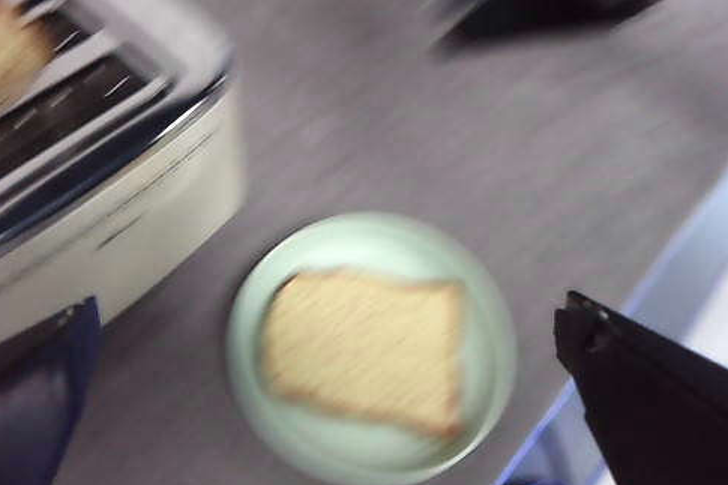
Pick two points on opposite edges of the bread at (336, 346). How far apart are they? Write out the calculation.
Real span ≈ 14.6 cm
Edge pixels: (261, 338), (456, 360)
Span in the image = √((456 - 261)² + (360 - 338)²) = 196 px
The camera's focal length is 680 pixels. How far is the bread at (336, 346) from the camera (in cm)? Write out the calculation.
Distance from the camera = focal length × real span / span in the image = 680 × 14.6 / 196 = 50.7 cm
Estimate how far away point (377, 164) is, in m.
0.611
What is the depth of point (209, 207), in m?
0.499
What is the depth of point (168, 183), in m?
0.425
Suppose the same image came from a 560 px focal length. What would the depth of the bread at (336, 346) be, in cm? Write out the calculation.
Distance from the camera = focal length × real span / span in the image = 560 × 14.6 / 196 = 41.7 cm
